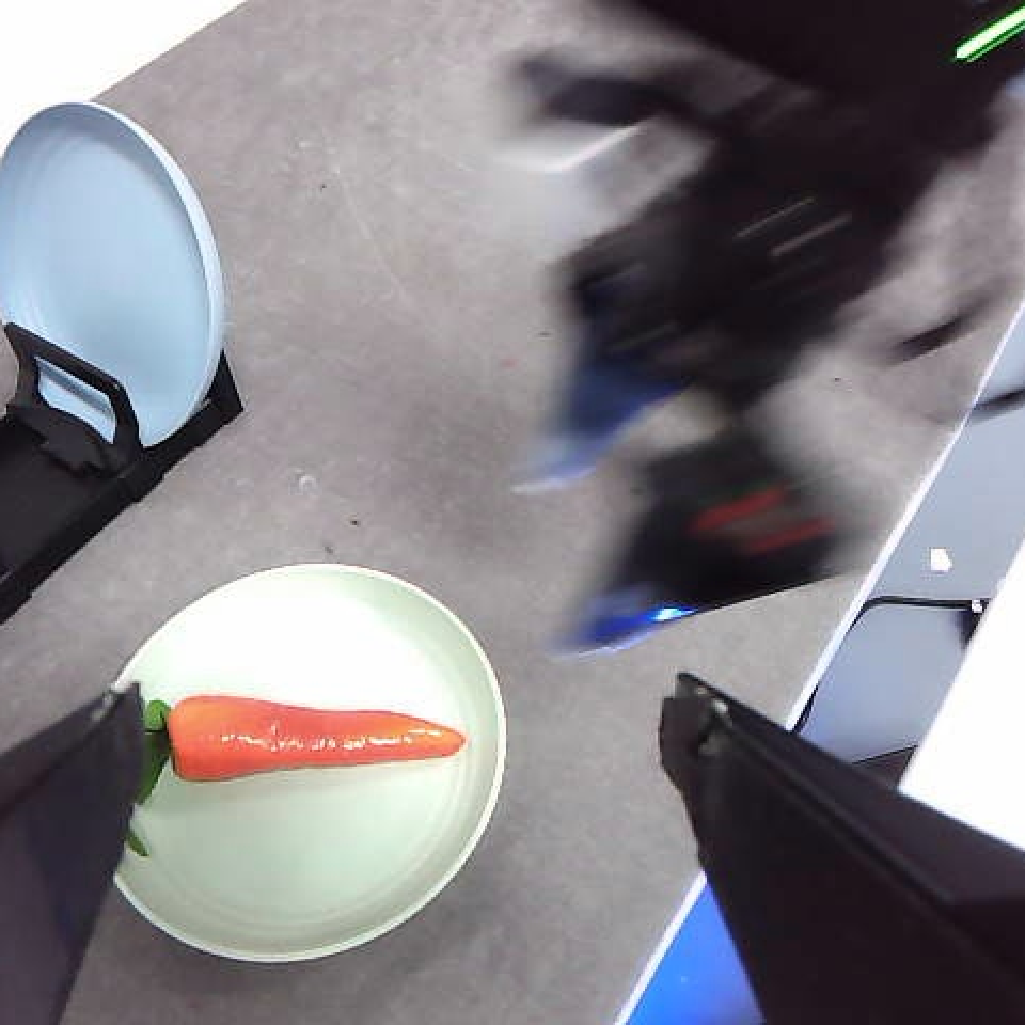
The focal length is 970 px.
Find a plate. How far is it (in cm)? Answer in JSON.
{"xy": [302, 863], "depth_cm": 44.6}
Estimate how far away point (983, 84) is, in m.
0.248
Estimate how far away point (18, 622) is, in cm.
55.3
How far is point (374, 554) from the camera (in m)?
0.554
